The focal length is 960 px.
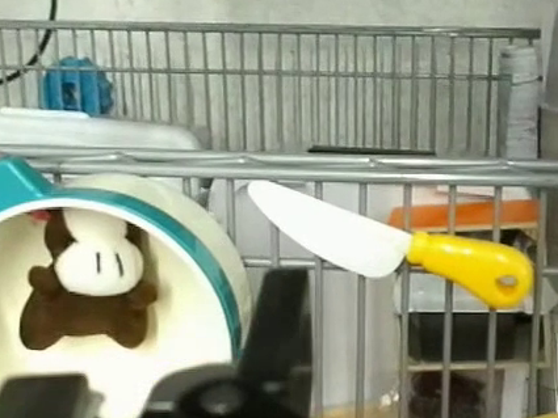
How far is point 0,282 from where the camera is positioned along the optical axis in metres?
0.44

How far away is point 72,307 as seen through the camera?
1.406 ft

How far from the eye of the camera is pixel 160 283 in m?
0.45

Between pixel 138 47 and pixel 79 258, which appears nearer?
pixel 79 258

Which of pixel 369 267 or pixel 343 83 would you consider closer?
pixel 369 267

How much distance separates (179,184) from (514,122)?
1.896 ft

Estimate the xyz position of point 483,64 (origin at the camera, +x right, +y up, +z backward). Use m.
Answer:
(0.222, 0.157, -1.023)

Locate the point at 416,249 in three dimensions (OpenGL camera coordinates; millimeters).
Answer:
(61, -18, -419)

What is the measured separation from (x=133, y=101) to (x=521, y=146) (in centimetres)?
45.2

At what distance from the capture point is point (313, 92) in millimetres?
1084

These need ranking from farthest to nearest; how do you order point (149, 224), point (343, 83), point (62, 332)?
point (343, 83)
point (62, 332)
point (149, 224)

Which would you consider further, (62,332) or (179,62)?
(179,62)

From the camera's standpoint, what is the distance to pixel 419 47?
3.457ft

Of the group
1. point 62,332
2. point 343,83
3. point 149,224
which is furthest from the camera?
point 343,83

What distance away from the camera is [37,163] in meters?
0.45

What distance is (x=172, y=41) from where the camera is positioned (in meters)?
1.12

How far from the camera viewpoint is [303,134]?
1.10 m

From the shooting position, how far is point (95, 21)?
1110 mm

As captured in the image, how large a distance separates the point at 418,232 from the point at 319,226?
44mm

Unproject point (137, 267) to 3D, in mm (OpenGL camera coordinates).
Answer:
(-60, -25, -424)

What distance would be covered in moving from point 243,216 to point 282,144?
65.9cm

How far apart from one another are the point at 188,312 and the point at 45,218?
7.7 centimetres

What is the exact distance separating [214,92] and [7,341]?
0.69m
